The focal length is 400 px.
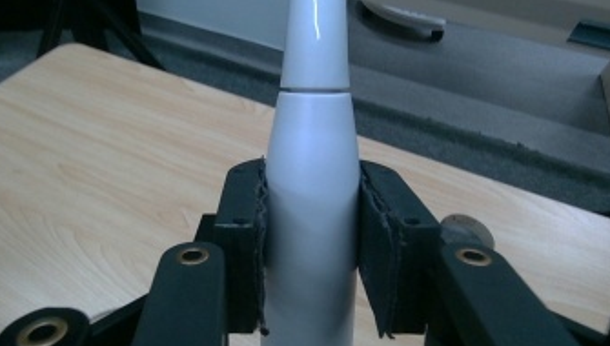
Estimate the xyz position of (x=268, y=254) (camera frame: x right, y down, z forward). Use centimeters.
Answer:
(-0.9, 1.9, 9.5)

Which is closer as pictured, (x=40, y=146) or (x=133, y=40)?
(x=40, y=146)

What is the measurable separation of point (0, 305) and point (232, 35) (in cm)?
136.2

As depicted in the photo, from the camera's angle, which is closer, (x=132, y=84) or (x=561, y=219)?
(x=561, y=219)

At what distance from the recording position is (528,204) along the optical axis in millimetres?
408

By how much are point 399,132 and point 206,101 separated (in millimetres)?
985

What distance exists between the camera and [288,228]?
0.090m

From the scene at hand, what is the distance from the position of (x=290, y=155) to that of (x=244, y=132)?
0.355 metres

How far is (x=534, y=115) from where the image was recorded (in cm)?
142.4

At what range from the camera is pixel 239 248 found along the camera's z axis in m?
0.074

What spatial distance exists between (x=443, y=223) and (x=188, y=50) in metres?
1.430

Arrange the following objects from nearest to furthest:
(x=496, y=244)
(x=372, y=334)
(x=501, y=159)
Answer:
(x=372, y=334)
(x=496, y=244)
(x=501, y=159)

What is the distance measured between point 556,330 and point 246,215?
0.051 m

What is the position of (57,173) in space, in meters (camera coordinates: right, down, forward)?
(-0.244, 0.001, 0.371)

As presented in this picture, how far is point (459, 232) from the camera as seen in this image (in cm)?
37.5

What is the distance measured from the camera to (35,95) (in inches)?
17.28

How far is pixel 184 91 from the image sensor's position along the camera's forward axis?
470 mm

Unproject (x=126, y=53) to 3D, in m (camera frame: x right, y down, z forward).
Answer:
(-0.718, -0.480, 1.528)

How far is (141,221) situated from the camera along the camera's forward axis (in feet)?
1.135

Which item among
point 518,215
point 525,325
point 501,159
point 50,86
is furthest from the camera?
point 501,159

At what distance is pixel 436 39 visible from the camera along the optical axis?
5.583 ft

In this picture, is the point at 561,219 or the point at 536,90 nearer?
the point at 561,219

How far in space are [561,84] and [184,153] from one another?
1620 mm
